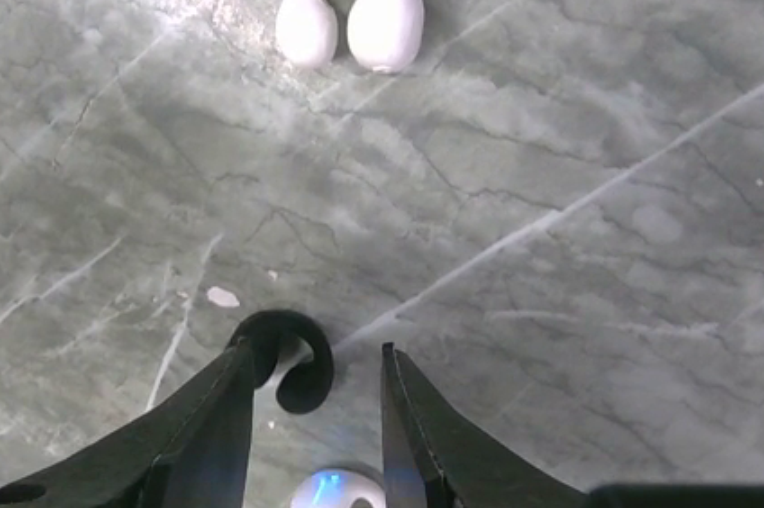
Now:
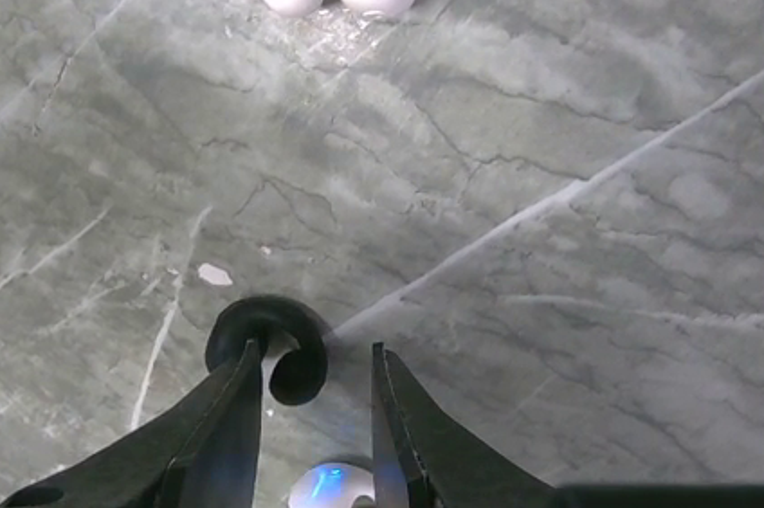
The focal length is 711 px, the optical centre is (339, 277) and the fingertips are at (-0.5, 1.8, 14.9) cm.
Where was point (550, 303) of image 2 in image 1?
[530, 318]
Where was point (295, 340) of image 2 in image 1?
[309, 348]
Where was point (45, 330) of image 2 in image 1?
[53, 352]
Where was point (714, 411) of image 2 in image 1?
[673, 410]
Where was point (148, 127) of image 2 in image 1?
[165, 162]
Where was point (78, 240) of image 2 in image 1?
[91, 266]
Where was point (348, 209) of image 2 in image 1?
[350, 236]
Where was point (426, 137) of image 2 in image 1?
[421, 173]
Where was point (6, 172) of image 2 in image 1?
[23, 203]
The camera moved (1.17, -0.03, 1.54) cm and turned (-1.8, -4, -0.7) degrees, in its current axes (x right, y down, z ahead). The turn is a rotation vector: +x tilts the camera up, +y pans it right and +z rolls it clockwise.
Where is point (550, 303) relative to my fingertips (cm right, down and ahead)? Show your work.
Same point in image 1: (530, 318)
Lens distortion: small
Without the rotation = (530, 318) rotated by (1.8, 4, 0.7) degrees = (584, 299)
Shift in x = 584 - 550 = 34 px
Pixels from centre = 584 - 339 = 245 px
Depth = (focal length * move right - pixels from centre * move ahead) / shift = (711 * 1.17 - 245 * 1.54) / 34 = (831.87 - 377.3) / 34 = 454.57 / 34 = 13.4 cm
Right of the camera = (x - centre x) * depth / focal length = (550 - 339) * 13.4 / 711 = 4.0 cm
Down from the camera = (y - centre y) * depth / focal length = (303 - 277) * 13.4 / 711 = 0.5 cm
From the fingertips = (right, down, depth) - fingertips = (4.0, 0.5, 13.4) - (-0.5, 1.8, 14.9) = (4.5, -1.3, -1.5) cm
If I closed now, would that point be between the fingertips? no
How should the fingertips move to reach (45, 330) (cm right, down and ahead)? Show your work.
Same point in image 1: (53, 352)
Lens distortion: small
Without the rotation = (53, 352) rotated by (1.8, 4, 0.7) degrees = (109, 325)
Shift in x = 109 - 45 = 64 px
Pixels from centre = 109 - 339 = -230 px
Depth = (focal length * move right - pixels from centre * move ahead) / shift = (711 * 1.17 - (-230) * 1.54) / 64 = (831.87 - (-354.2)) / 64 = 1186.07 / 64 = 18.5 cm
Right of the camera = (x - centre x) * depth / focal length = (45 - 339) * 18.5 / 711 = -7.6 cm
Down from the camera = (y - centre y) * depth / focal length = (330 - 277) * 18.5 / 711 = 1.4 cm
From the fingertips = (right, down, depth) - fingertips = (-7.6, 1.4, 18.5) - (-0.5, 1.8, 14.9) = (-7.1, -0.4, 3.6) cm
If I closed now, would that point be between the fingertips? no
